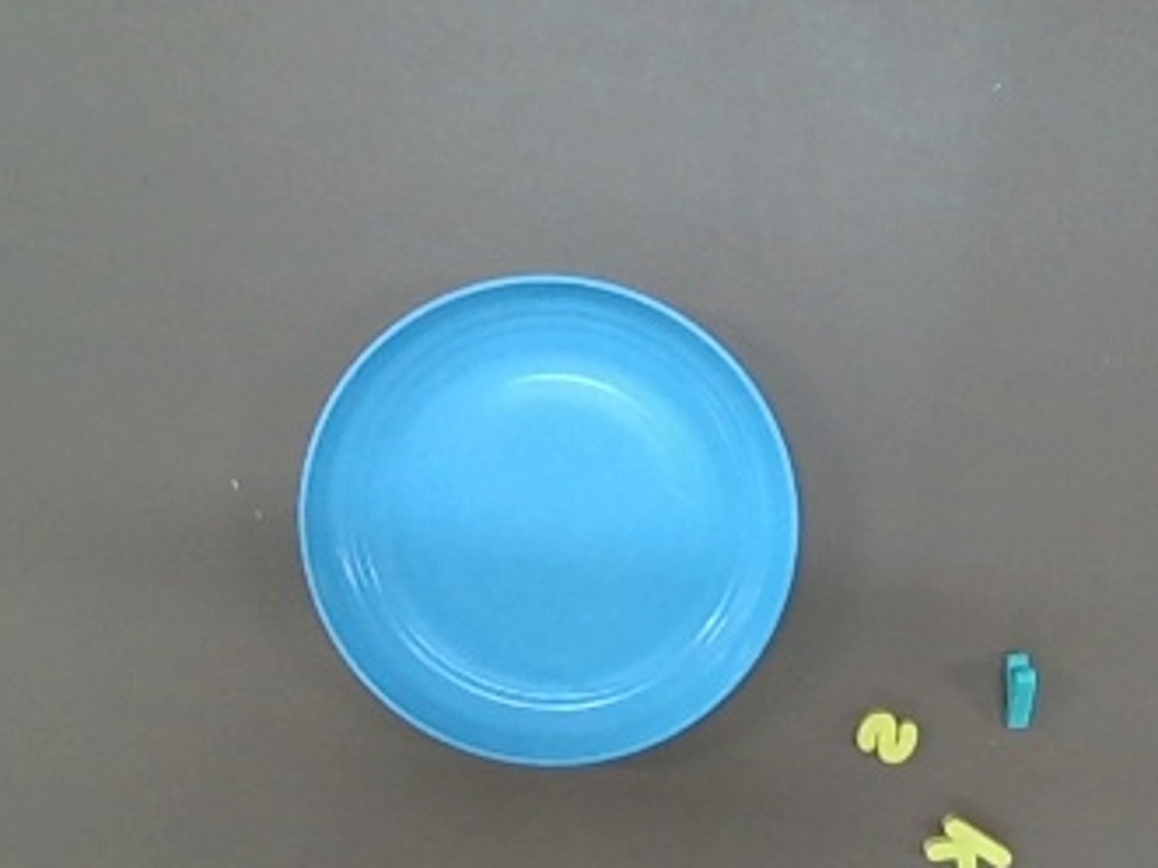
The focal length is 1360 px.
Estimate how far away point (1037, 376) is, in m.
0.554
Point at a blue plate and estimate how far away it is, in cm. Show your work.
Position in the image: (547, 481)
Edge pixels: (302, 521), (795, 521)
Size in pixels = 795 - 302 = 493 px
Actual size ≈ 19.7 cm
Depth = focal length · actual size / size in pixels = 1360 · 19.7 / 493 = 54.3 cm
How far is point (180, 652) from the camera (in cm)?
57.8
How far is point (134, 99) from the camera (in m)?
0.536
